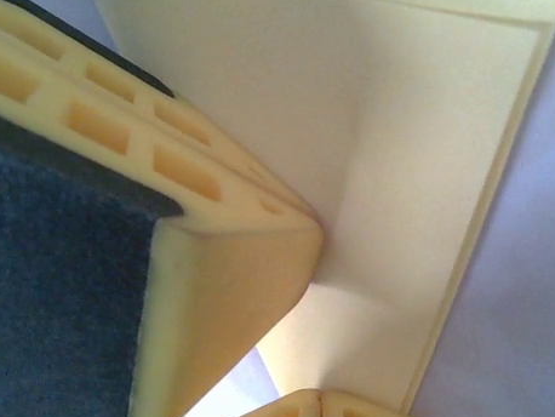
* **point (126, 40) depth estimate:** 101 mm.
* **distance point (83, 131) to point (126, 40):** 49 mm.
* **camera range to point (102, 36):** 105 mm.
